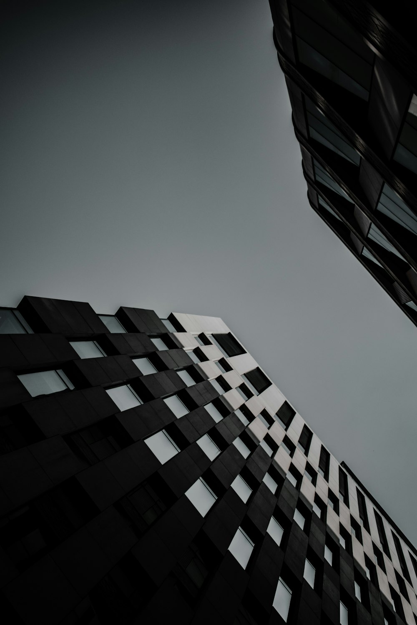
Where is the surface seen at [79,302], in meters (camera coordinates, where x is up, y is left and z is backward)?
(0.57, 7.16, -21.92)

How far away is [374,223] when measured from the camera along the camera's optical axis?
2295cm

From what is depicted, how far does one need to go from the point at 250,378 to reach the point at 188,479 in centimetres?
2269

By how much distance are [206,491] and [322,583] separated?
31.8ft

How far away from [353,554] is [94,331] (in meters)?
25.5

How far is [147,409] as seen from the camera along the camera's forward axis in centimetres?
1984

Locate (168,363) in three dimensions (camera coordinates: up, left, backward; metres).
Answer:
(-3.30, 2.60, -25.52)

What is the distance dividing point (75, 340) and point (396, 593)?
1318 inches

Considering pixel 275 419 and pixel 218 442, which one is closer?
pixel 218 442

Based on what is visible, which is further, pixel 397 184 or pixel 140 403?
pixel 140 403

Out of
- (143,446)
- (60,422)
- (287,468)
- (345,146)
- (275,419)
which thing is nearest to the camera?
(60,422)

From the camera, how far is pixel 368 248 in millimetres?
28922

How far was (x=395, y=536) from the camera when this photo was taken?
49312mm

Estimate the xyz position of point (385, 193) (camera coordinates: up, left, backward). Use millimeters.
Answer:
(5728, -8487, -18953)

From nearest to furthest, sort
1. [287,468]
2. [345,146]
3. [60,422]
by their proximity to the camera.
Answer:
[60,422] → [345,146] → [287,468]

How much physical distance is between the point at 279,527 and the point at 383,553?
20.6 meters

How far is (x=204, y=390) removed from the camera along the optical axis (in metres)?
27.7

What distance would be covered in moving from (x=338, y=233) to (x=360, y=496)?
30940 mm

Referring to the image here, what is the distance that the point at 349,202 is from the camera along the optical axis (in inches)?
1126

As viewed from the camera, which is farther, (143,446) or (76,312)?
(76,312)

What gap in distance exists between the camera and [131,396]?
2016 centimetres

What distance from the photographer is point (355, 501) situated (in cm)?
4231

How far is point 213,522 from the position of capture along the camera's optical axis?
17703 mm
